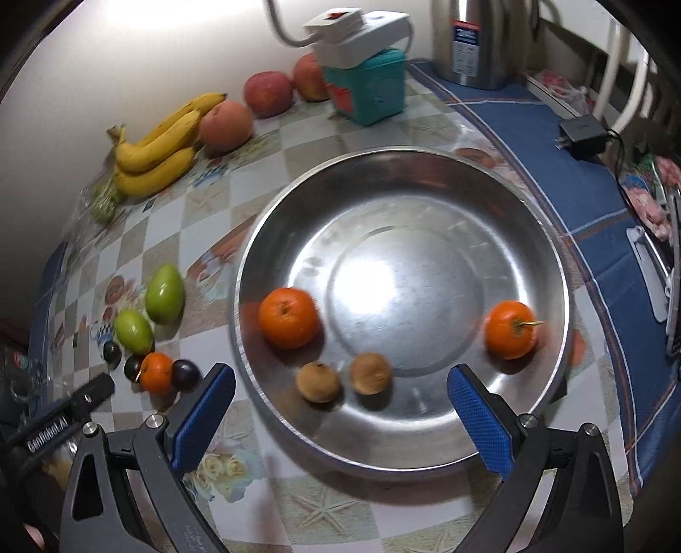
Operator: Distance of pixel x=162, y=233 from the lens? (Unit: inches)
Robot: about 9.9 in
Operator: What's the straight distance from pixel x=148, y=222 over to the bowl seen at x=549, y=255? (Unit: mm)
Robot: about 424 mm
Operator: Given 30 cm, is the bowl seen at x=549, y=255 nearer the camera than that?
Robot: yes
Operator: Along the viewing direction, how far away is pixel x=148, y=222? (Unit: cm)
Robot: about 26.8 cm
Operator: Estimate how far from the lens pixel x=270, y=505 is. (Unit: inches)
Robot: about 5.4 in
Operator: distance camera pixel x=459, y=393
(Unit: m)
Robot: about 0.095 m
